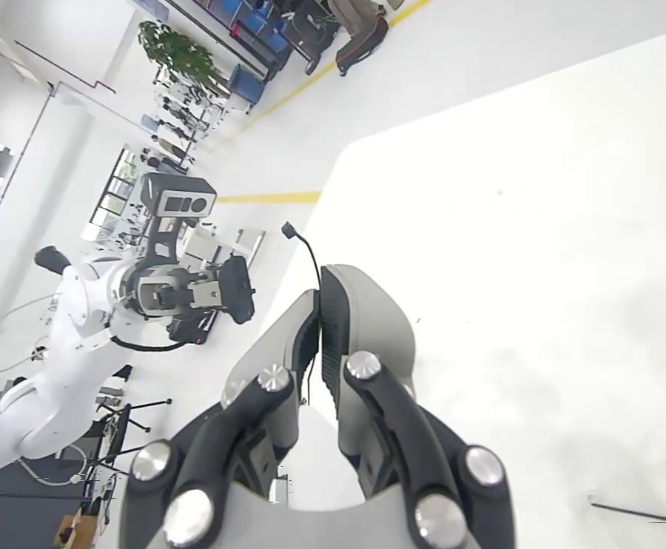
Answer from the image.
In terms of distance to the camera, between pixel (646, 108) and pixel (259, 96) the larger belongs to pixel (259, 96).
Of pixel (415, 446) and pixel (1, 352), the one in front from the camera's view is pixel (415, 446).
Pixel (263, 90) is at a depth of 5.00m.
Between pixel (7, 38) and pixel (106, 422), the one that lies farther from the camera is pixel (7, 38).
